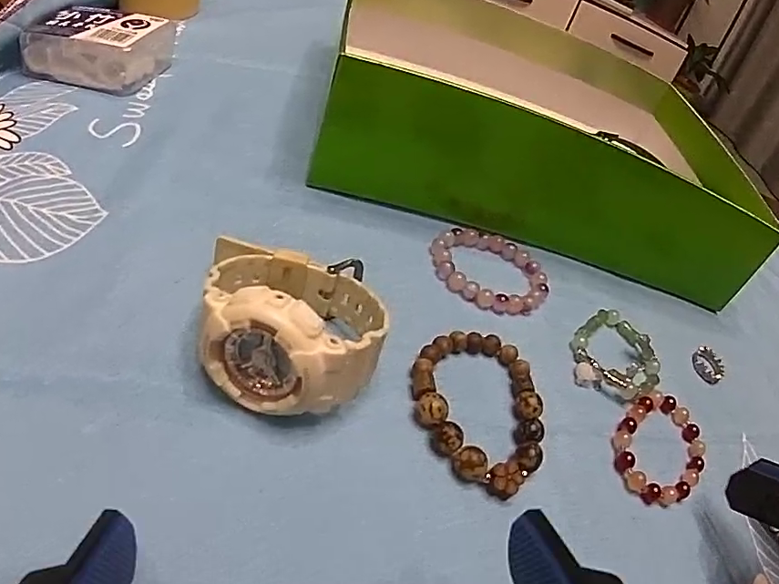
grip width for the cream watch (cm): 5.6
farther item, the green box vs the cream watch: green box
